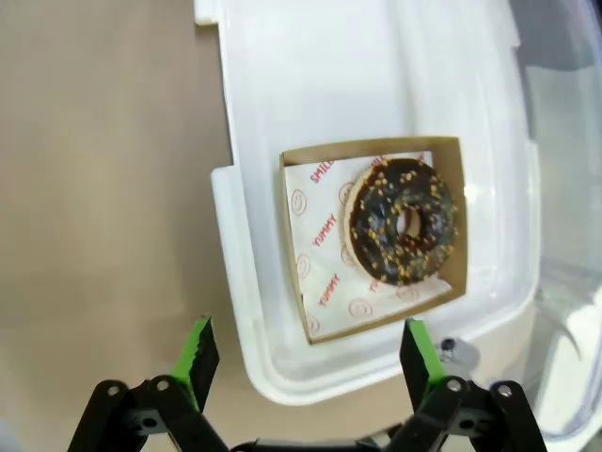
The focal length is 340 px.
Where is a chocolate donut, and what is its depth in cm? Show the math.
Position in the image: (398, 187)
Edges: (400, 159), (400, 284)
Size in the image = 284 − 159 = 125 px
Physical size ≈ 9.0 cm
Distance = focal length × physical size ÷ size in the image = 340 × 9.0 ÷ 125 = 24.5 cm
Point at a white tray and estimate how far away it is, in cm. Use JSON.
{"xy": [321, 71], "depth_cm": 23.2}
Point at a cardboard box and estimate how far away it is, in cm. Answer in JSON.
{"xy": [444, 148], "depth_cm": 23.9}
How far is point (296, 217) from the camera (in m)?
0.23
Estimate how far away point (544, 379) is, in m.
0.42
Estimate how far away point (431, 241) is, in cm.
23.9
